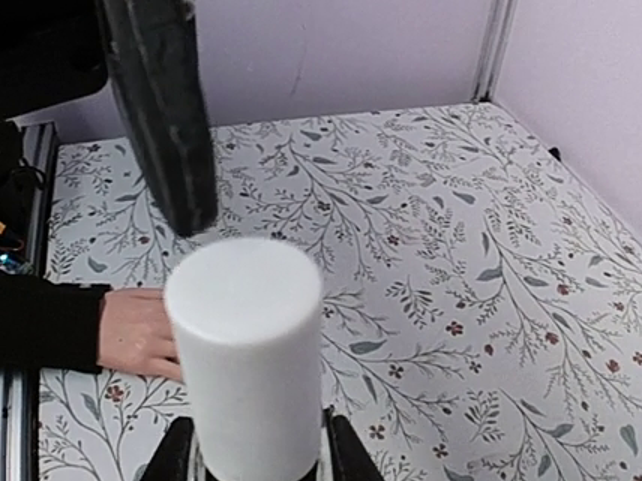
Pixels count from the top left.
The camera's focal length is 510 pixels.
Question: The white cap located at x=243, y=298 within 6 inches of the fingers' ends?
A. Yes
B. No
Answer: A.

